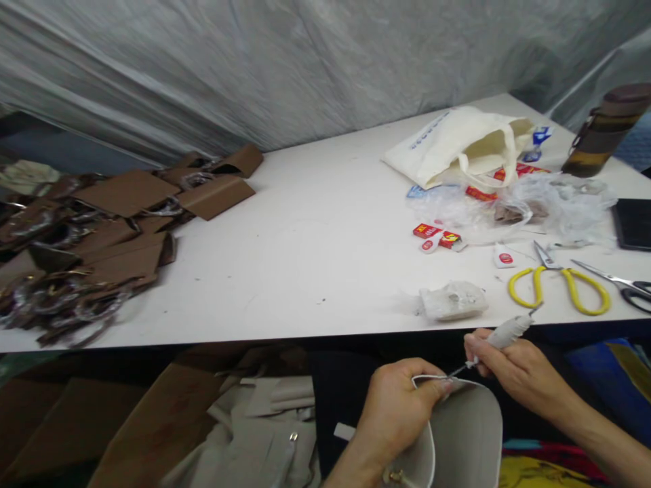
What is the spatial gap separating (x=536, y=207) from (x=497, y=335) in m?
0.37

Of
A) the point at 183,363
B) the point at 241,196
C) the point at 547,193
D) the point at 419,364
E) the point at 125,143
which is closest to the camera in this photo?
the point at 419,364

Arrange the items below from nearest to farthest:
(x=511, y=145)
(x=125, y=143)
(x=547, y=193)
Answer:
1. (x=547, y=193)
2. (x=511, y=145)
3. (x=125, y=143)

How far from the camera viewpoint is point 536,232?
0.34 metres

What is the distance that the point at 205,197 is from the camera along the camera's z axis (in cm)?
92.8

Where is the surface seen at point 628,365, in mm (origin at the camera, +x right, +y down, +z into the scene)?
(477, 260, 222)

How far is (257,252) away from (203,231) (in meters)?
0.33

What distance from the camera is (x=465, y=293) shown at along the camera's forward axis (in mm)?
292

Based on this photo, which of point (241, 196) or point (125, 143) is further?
point (125, 143)

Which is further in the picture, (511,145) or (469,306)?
(511,145)

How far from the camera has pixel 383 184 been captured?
0.69 m

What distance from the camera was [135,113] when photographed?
1317mm

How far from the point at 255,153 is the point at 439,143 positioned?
966 millimetres

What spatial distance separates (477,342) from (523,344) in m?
0.05

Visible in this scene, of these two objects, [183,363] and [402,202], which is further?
[183,363]

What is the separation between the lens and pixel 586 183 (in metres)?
0.32

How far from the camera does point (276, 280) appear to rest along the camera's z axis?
58.5cm

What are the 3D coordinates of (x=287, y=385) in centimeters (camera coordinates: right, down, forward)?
(-12.0, 65.7, 80.3)

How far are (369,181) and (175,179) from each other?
99.2cm

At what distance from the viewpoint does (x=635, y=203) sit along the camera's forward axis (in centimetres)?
26.8

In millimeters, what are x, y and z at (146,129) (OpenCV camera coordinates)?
(-847, -760, 1376)

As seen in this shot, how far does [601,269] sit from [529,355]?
0.27 m

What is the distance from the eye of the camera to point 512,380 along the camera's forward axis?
6.76 inches
